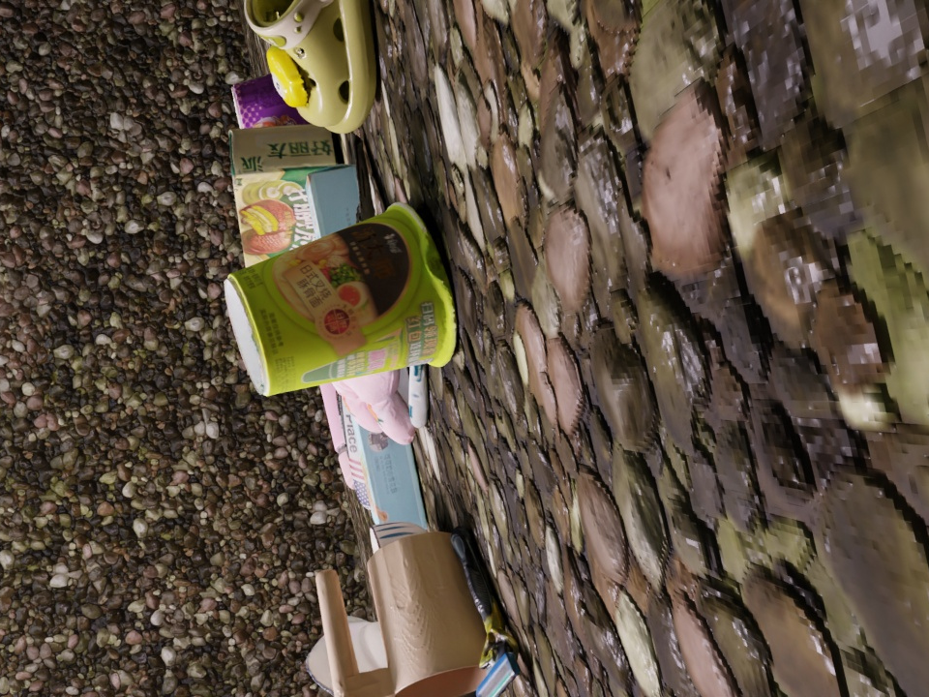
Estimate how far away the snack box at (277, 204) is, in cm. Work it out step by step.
Edges: (248, 128), (248, 266)
Physical size ≈ 16.3 cm
Apparent size = 266 − 128 = 138 px
Focal length ≈ 890 px
Depth = focal length × physical size / apparent size = 890 × 16.3 / 138 = 105.1 cm
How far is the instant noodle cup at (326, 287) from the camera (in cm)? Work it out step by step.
Edges: (239, 350), (446, 272)
Physical size ≈ 14.1 cm
Apparent size = √((446 − 239)² + (350 − 272)²) = 221 px
Depth = focal length × physical size / apparent size = 890 × 14.1 / 221 = 56.8 cm
